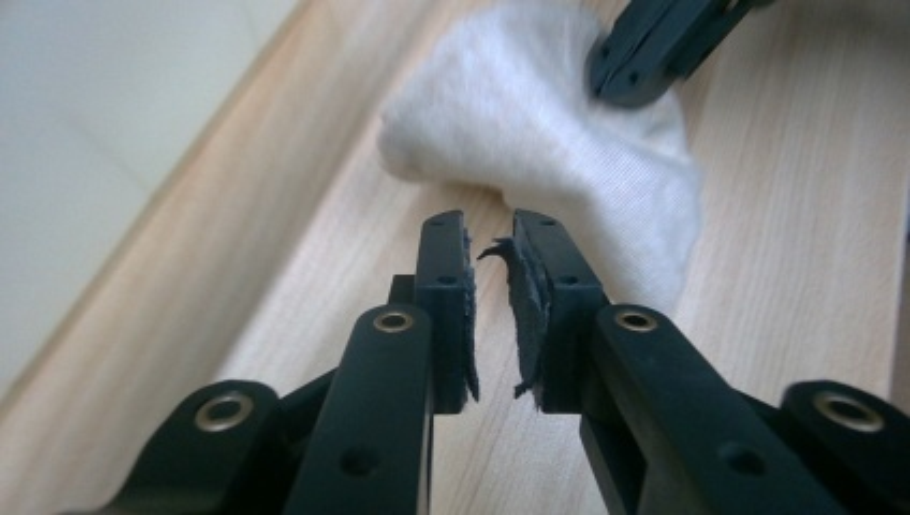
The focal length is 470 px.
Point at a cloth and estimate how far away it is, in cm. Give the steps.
Location: (494, 121)
Opposite edges: (430, 57), (698, 211)
Size in pixels = √((698 - 430)² + (211 - 57)²) = 309 px
Physical size ≈ 8.6 cm
Distance from the camera = focal length · physical size / size in pixels = 470 · 8.6 / 309 = 13.1 cm
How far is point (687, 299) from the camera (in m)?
0.148
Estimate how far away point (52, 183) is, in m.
0.099
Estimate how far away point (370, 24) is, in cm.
16.7
